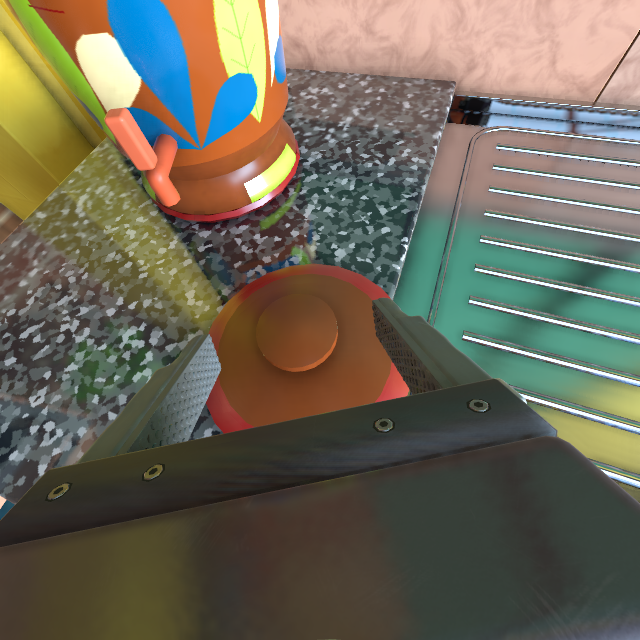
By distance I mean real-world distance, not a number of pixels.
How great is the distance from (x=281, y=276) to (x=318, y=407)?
4.68 inches

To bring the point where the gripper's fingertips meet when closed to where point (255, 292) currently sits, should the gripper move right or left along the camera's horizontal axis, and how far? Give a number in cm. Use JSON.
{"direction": "left", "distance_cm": 4.1}

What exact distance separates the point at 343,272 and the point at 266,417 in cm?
13.6

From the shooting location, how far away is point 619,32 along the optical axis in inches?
13.29

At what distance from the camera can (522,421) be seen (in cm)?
6.0

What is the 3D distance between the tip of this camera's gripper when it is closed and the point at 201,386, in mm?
59

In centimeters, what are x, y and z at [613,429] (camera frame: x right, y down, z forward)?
(23.0, 8.6, 24.3)

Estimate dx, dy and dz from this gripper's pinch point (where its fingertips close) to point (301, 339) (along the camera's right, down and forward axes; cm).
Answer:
(0.3, 0.4, 1.8)

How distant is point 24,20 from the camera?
7.93 inches

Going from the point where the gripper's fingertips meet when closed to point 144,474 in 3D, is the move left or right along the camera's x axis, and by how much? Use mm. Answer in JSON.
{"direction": "left", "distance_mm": 23}

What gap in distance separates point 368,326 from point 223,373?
116 mm

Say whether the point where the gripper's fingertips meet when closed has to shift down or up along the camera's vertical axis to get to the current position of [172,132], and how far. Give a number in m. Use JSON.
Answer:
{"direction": "up", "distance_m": 0.160}

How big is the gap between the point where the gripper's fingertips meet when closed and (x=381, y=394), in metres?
0.079

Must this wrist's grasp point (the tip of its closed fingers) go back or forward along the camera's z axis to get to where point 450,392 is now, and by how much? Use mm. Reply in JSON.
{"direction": "back", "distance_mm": 112}

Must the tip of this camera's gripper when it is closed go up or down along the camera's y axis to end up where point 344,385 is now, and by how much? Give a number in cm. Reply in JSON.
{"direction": "down", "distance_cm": 3.7}

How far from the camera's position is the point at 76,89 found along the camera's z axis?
0.773 feet

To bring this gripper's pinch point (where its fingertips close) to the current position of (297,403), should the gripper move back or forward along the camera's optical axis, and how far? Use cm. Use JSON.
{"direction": "forward", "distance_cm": 3.1}

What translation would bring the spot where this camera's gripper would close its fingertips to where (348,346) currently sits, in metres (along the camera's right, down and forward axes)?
(0.036, 0.011, 0.045)

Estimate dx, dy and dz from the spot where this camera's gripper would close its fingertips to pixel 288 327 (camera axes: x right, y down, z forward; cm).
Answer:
(-0.6, -0.4, 2.3)

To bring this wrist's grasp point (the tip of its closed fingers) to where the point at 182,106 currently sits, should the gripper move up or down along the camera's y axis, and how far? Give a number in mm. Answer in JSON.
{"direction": "up", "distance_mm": 170}
